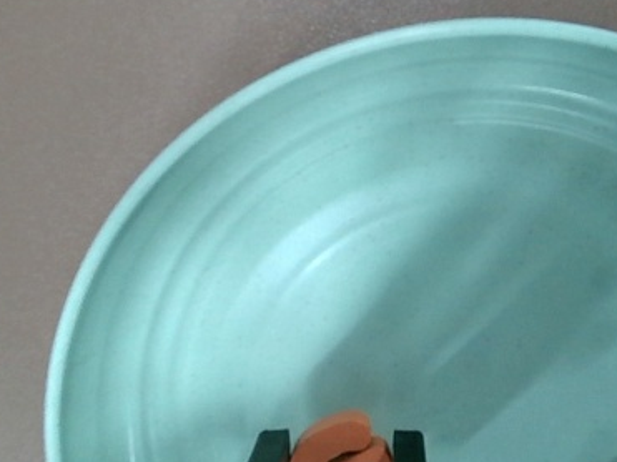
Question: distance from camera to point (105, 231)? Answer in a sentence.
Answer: The distance between the camera and point (105, 231) comes out to 5.6 in.

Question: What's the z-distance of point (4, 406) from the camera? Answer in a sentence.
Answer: The range from the camera to point (4, 406) is 7.1 in.

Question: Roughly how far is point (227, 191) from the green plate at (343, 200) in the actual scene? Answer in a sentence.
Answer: The distance of point (227, 191) from the green plate at (343, 200) is about 1.1 in.

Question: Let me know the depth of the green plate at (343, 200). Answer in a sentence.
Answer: The green plate at (343, 200) lies at roughly 6.0 in from the camera.

